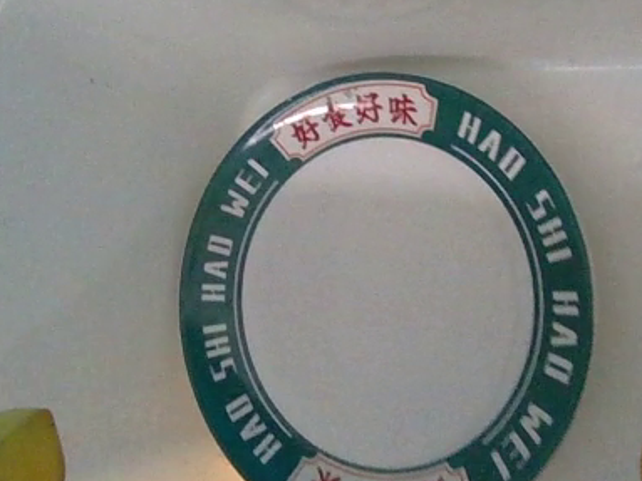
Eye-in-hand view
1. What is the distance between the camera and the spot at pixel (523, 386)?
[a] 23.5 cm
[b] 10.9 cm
a
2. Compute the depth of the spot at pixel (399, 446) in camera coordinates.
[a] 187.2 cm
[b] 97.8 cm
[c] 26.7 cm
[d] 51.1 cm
c
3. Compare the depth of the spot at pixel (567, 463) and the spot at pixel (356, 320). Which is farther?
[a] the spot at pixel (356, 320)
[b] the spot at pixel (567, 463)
a
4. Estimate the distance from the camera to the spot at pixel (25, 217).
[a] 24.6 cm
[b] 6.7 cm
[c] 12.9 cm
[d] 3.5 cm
a
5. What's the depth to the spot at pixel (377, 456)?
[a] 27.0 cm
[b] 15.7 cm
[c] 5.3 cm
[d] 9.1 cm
a
